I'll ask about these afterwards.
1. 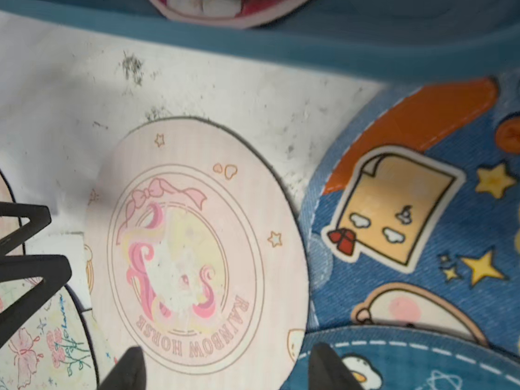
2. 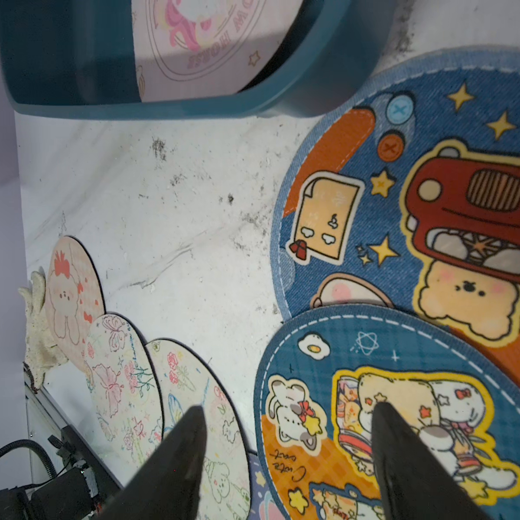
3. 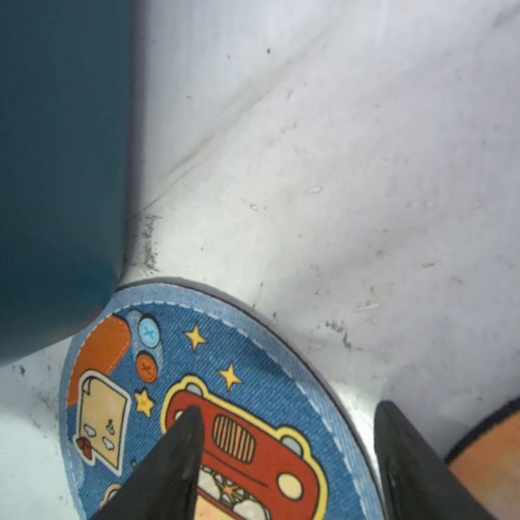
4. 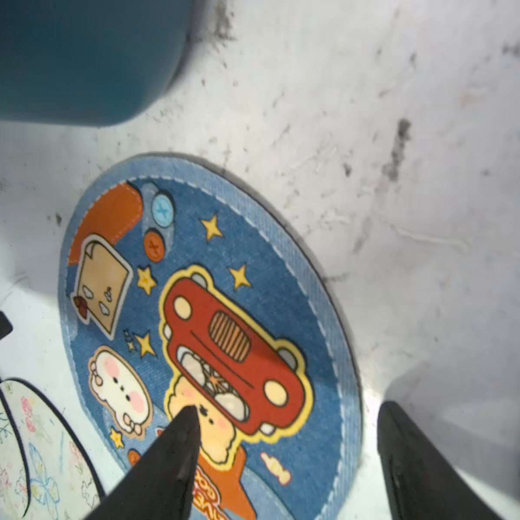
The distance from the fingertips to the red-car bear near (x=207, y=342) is 5.0 cm.
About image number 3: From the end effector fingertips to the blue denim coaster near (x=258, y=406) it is 2.4 cm.
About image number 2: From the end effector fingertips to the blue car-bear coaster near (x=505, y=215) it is 12.2 cm.
